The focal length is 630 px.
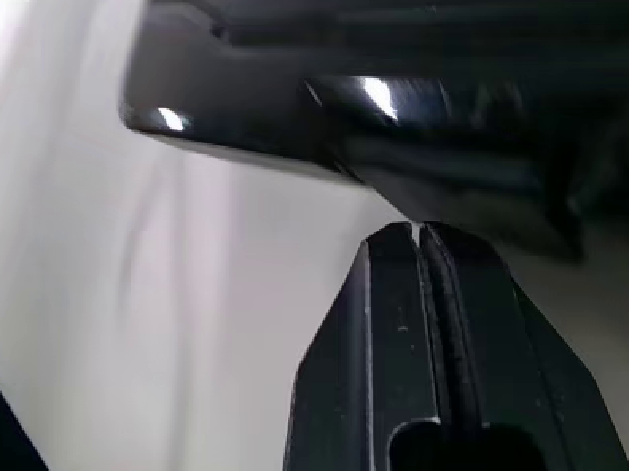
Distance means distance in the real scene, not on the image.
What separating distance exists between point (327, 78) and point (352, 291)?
0.100 feet

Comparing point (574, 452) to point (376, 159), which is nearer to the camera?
point (574, 452)

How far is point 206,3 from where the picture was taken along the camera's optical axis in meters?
0.115

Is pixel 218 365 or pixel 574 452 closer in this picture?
pixel 574 452

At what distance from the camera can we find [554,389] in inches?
2.47

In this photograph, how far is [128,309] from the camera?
19.4cm

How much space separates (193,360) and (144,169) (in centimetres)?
6.7

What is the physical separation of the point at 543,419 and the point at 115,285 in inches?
6.50

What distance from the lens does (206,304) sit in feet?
0.549

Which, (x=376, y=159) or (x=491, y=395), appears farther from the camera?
(x=376, y=159)

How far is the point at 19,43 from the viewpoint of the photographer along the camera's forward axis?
304 millimetres

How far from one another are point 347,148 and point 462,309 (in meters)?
0.027

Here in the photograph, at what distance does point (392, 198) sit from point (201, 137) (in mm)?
39

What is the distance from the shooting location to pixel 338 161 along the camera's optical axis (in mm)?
86

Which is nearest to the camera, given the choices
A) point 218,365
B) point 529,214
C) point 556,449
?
point 556,449

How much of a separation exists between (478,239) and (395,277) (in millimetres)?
13

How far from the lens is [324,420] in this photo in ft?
0.200

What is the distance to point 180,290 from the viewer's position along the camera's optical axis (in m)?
0.177

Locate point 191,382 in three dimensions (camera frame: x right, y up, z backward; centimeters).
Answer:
(-3.1, -3.8, -16.6)

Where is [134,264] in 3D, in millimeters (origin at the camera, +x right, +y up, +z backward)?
(-55, -9, -195)

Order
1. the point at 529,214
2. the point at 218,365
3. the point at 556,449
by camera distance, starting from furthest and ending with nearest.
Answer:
1. the point at 218,365
2. the point at 529,214
3. the point at 556,449

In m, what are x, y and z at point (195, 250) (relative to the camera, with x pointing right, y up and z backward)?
(-0.032, -0.004, -0.175)

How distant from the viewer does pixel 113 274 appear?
0.203 meters
